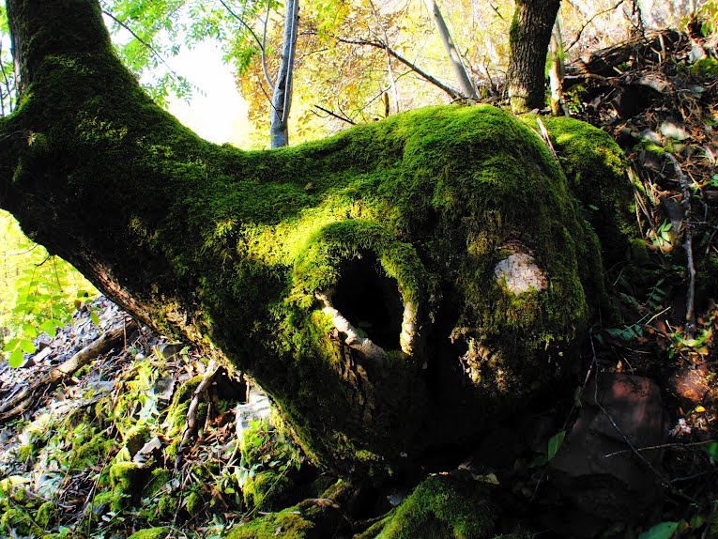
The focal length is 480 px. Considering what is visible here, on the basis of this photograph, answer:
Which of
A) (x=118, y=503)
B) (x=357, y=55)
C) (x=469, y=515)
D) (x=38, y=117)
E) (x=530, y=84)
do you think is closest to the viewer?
(x=469, y=515)

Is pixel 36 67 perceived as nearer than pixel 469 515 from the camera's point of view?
No

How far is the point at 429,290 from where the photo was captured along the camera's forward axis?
2168 mm

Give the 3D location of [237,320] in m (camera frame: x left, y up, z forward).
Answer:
(0.60, -0.25, 2.40)

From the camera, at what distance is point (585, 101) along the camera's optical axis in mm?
4378

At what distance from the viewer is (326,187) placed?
2746mm

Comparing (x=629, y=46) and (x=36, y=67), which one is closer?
(x=36, y=67)

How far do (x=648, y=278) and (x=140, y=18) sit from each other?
631 cm

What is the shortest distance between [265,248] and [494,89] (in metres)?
4.02

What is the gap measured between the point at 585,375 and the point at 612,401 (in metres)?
0.19

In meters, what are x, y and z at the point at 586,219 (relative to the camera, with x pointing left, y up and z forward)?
(-1.48, 0.33, 3.11)

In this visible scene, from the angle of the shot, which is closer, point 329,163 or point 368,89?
point 329,163

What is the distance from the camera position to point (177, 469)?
135 inches

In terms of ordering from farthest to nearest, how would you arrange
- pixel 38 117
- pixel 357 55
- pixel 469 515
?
pixel 357 55 → pixel 38 117 → pixel 469 515

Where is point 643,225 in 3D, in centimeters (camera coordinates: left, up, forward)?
(-186, 29, 312)

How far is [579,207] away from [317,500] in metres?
2.39

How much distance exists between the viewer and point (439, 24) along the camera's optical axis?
17.9ft

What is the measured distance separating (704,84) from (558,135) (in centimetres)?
146

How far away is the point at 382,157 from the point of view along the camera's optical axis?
9.23 feet

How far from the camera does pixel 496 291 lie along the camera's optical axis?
2.14 m

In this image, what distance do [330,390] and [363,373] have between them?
0.23m

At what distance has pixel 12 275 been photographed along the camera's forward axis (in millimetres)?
5733

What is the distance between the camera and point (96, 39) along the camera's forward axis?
299cm
